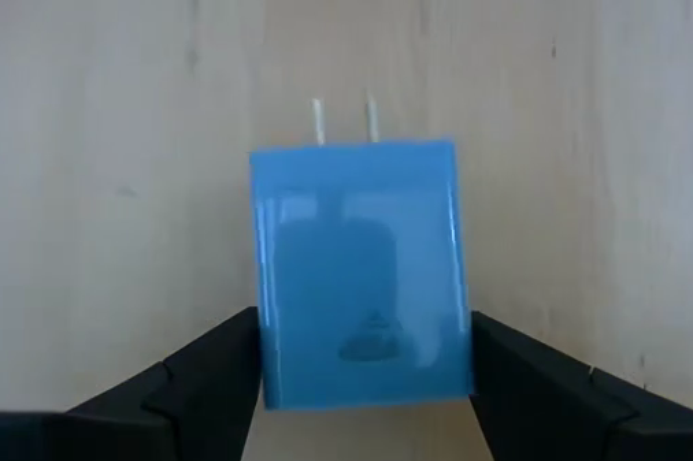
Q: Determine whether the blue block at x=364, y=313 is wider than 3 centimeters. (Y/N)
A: Y.
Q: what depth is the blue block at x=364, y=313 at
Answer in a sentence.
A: The depth of the blue block at x=364, y=313 is 9.2 centimeters.
